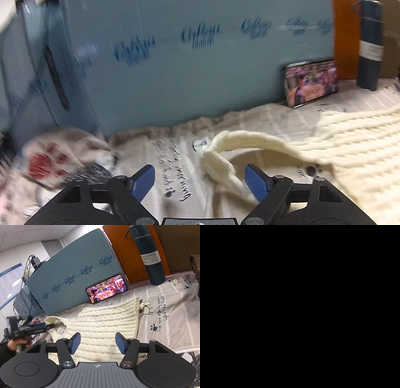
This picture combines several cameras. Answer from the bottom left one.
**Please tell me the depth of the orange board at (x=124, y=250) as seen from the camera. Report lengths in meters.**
0.358 m.

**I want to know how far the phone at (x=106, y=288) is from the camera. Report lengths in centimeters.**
39.5 cm.

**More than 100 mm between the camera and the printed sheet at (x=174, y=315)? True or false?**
True.

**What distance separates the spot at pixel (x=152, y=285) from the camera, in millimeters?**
321 mm.

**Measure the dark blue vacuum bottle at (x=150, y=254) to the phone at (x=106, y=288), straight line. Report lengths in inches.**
8.4 in.

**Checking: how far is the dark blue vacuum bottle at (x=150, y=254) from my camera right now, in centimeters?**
25.8 cm.

